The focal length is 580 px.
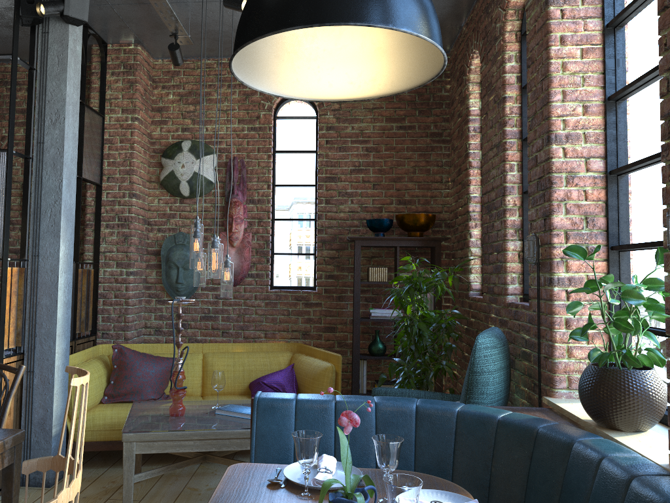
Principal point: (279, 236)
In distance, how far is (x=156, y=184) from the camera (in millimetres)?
5239

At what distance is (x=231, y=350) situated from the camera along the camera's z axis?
4.91 meters

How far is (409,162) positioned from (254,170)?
137 centimetres

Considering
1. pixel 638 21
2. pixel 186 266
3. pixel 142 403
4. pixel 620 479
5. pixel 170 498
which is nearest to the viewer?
pixel 620 479

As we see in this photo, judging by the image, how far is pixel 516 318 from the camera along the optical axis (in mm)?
3115

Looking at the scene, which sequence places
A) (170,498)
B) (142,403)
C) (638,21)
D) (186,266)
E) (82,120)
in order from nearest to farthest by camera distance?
(638,21) < (170,498) < (142,403) < (82,120) < (186,266)

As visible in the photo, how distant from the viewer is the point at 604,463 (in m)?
1.75

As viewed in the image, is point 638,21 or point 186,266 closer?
point 638,21

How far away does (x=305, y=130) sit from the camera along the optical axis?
17.3 feet

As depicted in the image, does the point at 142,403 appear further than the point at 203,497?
Yes

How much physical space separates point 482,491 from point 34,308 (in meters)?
2.83

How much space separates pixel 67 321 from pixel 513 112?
10.2 ft

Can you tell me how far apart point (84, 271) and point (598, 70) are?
148 inches

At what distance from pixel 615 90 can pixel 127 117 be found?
3666 mm

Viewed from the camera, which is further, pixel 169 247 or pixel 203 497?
pixel 169 247

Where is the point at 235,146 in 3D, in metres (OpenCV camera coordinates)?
(-0.41, -0.81, 5.21)

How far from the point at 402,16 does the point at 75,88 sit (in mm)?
3203

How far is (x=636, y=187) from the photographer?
245 centimetres

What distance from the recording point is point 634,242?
2457 millimetres

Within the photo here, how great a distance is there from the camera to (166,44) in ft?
16.3

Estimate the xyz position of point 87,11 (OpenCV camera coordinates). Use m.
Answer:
(-1.25, -1.45, 3.73)

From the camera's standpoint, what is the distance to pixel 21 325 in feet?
12.1

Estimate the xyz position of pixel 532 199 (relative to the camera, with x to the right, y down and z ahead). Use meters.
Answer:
(1.26, -0.19, 2.88)
